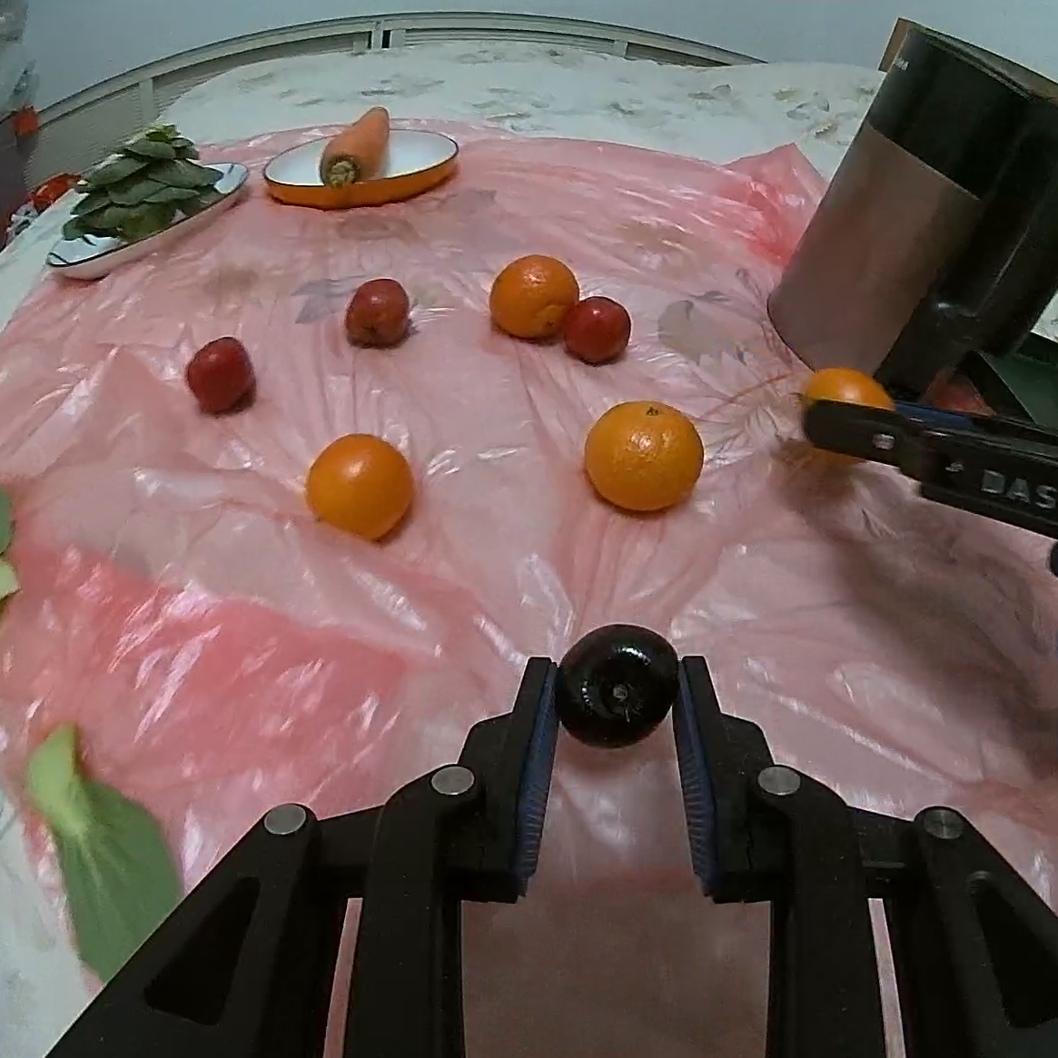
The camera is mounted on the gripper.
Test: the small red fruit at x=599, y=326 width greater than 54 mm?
Nope
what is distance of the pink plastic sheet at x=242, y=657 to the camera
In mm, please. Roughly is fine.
Approximately 139 mm
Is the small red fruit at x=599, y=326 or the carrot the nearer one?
The small red fruit
